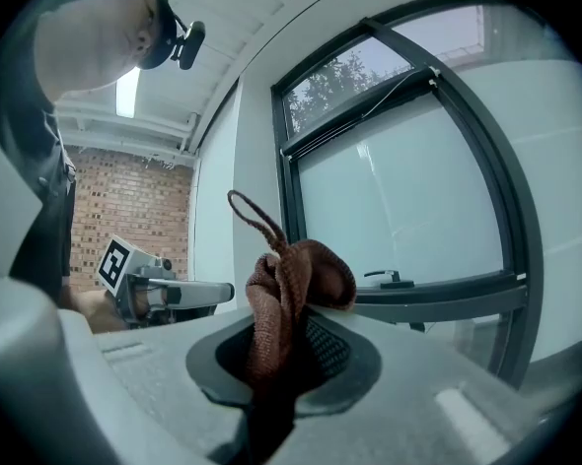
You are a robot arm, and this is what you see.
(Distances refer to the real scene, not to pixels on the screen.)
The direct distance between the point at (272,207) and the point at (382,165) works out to 56.4 cm.
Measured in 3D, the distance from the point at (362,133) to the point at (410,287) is 69.0 cm.
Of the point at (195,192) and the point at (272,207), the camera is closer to the point at (272,207).
